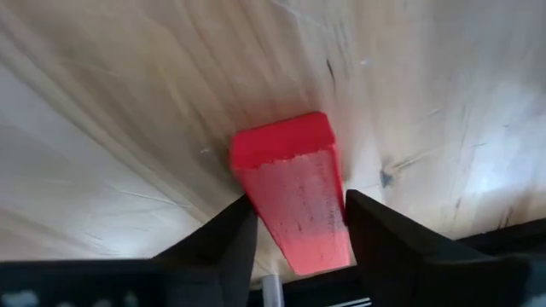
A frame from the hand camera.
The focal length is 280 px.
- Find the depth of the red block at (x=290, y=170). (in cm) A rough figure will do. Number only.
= 8
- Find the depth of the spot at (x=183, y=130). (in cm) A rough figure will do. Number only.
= 8
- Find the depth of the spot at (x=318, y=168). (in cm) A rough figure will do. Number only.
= 8
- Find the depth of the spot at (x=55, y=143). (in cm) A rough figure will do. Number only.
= 8
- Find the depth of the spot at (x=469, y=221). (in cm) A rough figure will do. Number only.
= 15
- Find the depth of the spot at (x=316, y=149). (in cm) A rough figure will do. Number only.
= 8
